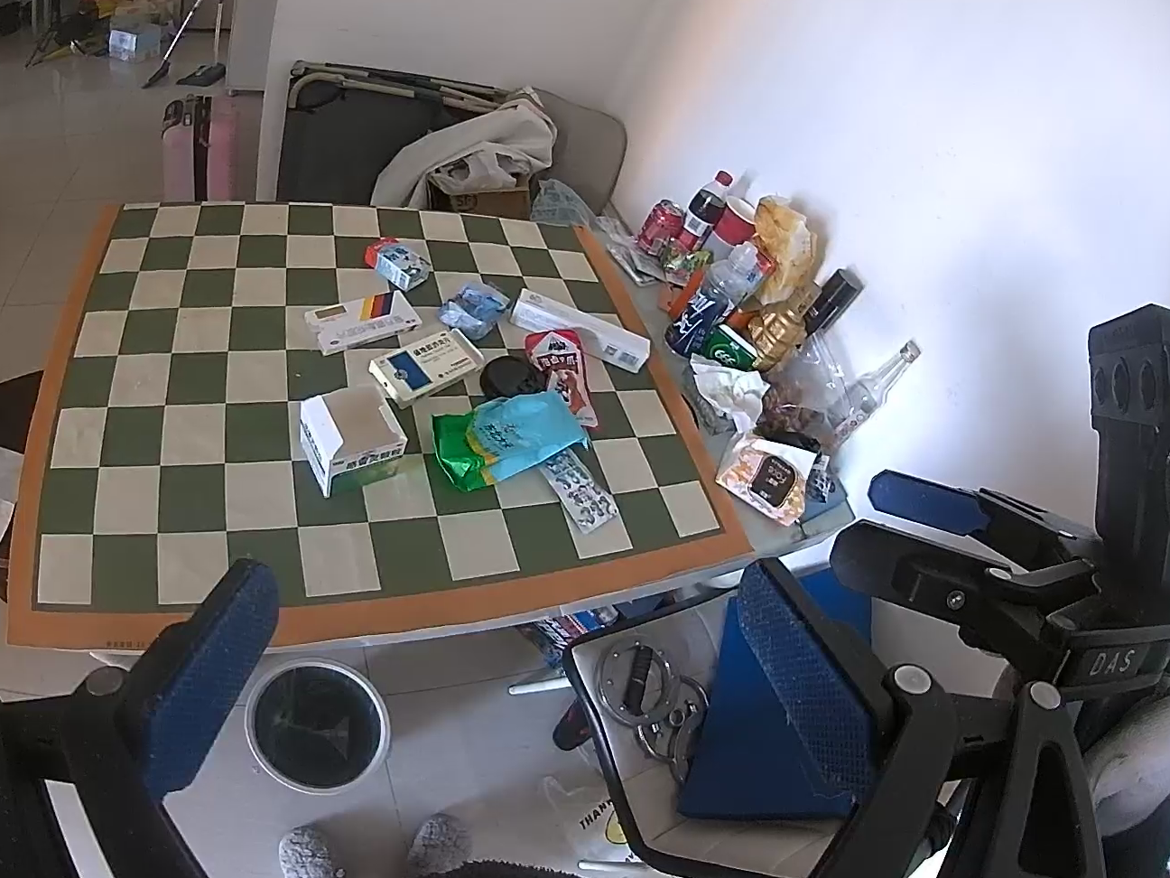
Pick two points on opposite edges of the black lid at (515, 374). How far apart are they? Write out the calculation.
Actual size ≈ 8.3 cm
Opposite edges: (480, 380), (538, 371)
Apparent size = √((538 - 480)² + (380 - 371)²) = 59 px
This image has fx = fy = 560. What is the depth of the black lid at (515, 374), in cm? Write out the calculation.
Depth = focal length × actual size / apparent size = 560 × 8.3 / 59 = 78.8 cm
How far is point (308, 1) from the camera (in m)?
1.08
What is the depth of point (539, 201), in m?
1.36
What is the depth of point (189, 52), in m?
2.60
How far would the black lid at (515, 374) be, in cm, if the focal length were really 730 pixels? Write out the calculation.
Depth = focal length × actual size / apparent size = 730 × 8.3 / 59 = 102.7 cm
